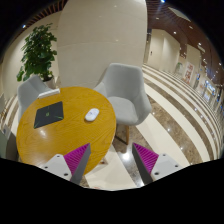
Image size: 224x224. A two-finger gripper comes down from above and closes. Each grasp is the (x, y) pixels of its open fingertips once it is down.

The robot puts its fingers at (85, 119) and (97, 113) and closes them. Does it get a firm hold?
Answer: No

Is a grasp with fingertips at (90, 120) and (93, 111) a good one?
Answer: No

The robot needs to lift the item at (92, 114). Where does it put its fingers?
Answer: [[86, 113], [99, 117]]

